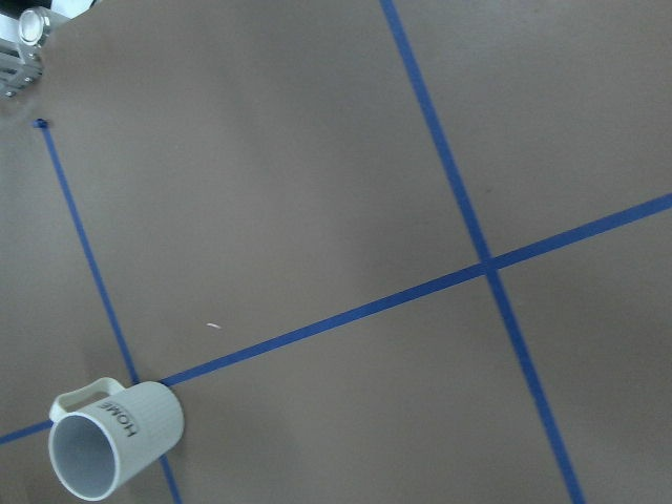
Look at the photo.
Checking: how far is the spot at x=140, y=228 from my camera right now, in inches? roughly 20.4 in
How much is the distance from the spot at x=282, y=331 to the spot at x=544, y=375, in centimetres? roughly 23.3 cm
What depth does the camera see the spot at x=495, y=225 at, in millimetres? roughly 391 mm
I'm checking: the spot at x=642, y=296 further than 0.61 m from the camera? no
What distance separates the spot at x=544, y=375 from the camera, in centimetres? roughly 38.8 cm
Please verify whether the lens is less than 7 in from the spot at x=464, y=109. no
